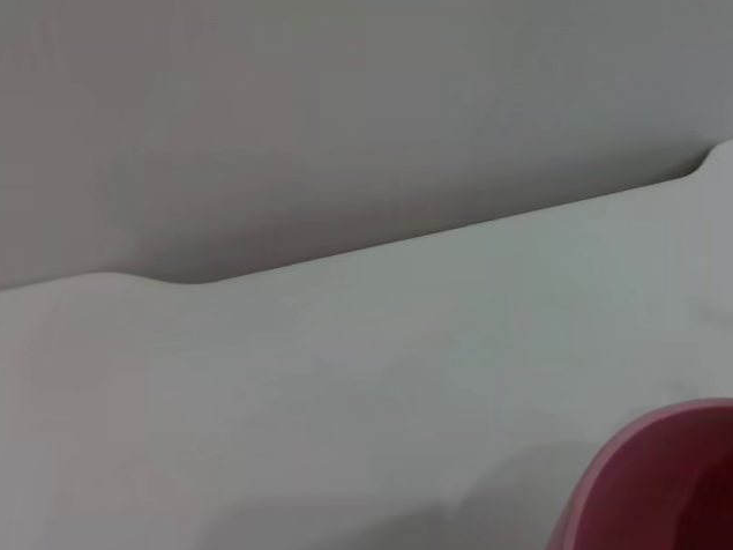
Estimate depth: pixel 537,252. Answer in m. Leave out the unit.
0.409
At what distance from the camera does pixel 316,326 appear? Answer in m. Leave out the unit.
0.362
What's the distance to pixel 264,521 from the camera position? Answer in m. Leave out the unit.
0.290
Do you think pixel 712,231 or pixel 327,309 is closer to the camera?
pixel 327,309
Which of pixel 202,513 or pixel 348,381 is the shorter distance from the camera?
pixel 202,513
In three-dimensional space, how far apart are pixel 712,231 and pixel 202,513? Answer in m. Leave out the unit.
0.331
